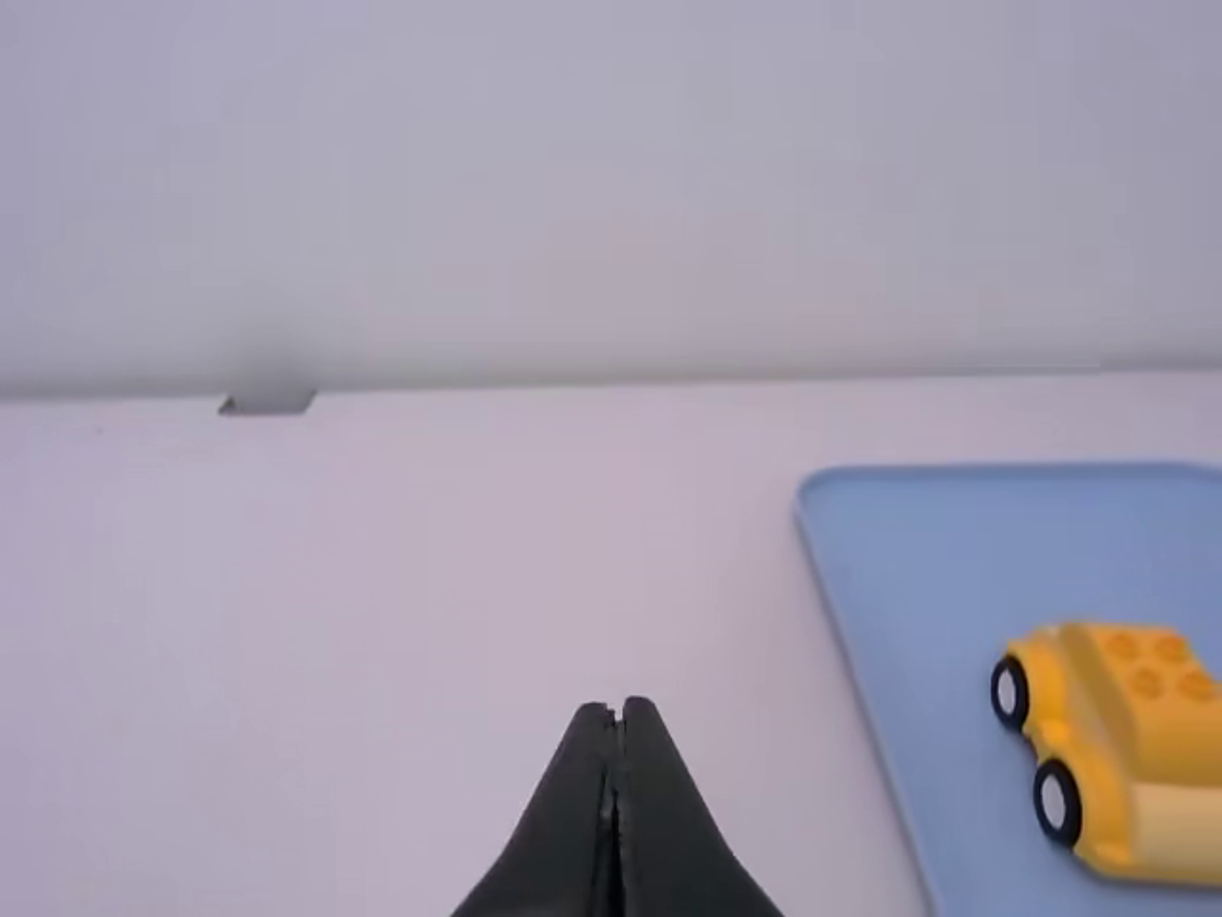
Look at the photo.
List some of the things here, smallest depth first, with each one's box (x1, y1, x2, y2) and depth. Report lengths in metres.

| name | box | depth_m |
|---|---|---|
| yellow toy car | [991, 623, 1222, 886] | 0.259 |
| blue tray | [798, 464, 1222, 917] | 0.389 |

